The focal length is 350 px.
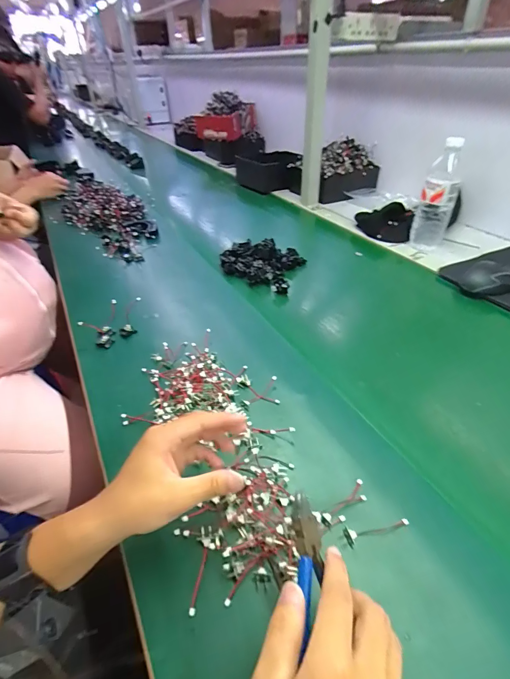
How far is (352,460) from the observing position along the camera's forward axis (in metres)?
0.390

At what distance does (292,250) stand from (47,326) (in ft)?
1.711

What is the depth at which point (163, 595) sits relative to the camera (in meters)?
0.300

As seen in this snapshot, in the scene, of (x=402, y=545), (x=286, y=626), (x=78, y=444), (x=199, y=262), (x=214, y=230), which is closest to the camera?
(x=286, y=626)

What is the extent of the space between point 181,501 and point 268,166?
1139 mm

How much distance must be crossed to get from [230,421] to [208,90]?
258.0 cm

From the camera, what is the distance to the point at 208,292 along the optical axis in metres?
0.697

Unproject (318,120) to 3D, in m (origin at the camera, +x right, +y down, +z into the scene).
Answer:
(0.184, -0.632, 1.018)

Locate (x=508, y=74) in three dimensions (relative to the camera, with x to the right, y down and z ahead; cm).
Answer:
(66.5, -69.6, 92.6)

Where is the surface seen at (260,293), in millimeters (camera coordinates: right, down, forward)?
(12, -94, 711)

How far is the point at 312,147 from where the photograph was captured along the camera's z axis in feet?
3.370

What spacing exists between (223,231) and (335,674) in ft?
4.096

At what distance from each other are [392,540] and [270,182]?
3.770 feet

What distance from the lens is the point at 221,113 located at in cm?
156.5

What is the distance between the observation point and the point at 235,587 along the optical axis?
30.1cm

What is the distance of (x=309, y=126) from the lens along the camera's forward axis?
3.306ft

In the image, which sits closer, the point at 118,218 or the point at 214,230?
the point at 118,218

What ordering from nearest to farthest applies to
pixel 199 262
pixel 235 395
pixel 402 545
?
1. pixel 402 545
2. pixel 235 395
3. pixel 199 262

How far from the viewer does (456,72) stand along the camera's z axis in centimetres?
98.3

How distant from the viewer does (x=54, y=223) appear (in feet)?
3.350

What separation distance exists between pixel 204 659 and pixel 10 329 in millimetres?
597

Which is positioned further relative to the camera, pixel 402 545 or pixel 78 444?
pixel 78 444

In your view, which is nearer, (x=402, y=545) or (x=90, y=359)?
(x=402, y=545)
